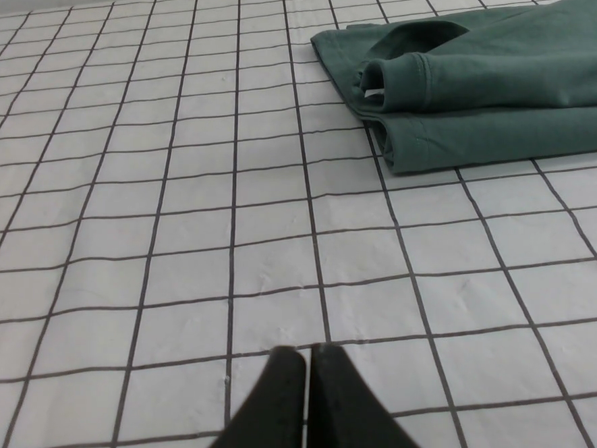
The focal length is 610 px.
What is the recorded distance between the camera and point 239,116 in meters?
0.466

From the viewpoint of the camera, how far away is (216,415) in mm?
262

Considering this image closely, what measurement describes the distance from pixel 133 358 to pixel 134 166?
0.171m

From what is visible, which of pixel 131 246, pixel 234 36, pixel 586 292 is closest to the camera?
pixel 586 292

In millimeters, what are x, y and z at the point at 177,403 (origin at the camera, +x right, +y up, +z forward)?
(-53, -79, 268)

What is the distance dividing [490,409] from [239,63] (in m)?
0.384

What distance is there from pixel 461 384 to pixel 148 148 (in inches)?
11.07

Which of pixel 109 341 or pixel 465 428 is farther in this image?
pixel 109 341

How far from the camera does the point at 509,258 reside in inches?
12.64

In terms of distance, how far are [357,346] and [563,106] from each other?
21.2 centimetres

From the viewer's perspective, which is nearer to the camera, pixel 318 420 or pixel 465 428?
pixel 318 420

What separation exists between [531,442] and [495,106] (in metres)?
0.217

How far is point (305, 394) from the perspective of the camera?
0.103m

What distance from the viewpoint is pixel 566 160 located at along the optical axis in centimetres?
38.5

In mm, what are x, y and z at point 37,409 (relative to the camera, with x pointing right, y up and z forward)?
(-117, -83, 271)

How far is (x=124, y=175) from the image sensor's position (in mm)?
415

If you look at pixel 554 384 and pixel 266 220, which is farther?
pixel 266 220

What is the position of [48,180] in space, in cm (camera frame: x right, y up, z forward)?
(-17.1, 3.0, 41.9)

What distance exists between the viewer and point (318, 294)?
12.31 inches

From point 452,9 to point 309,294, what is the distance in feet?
1.277

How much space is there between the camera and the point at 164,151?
1.425 feet

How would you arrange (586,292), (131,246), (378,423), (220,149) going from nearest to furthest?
(378,423), (586,292), (131,246), (220,149)

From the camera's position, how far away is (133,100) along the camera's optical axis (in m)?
0.501
